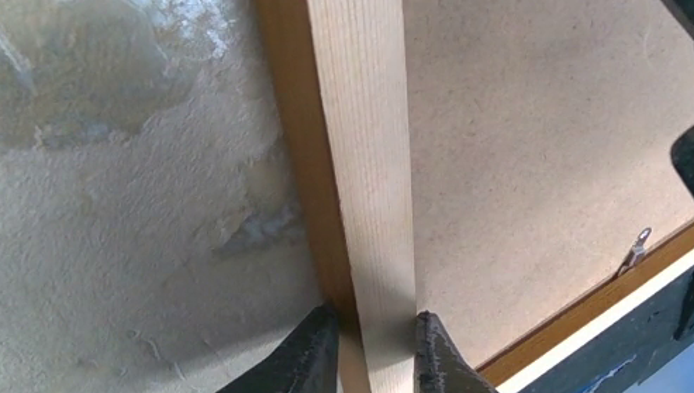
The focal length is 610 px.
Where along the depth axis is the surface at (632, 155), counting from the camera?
17.9 cm
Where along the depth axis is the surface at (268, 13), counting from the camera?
9.5 cm
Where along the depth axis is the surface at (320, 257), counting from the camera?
13.3 cm
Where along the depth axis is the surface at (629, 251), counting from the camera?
22.5 cm
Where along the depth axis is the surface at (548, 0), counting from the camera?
12.1 cm
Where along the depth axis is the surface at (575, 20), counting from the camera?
12.8 cm
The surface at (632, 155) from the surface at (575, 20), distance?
6.9 cm
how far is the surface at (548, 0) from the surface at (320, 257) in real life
7.1 cm
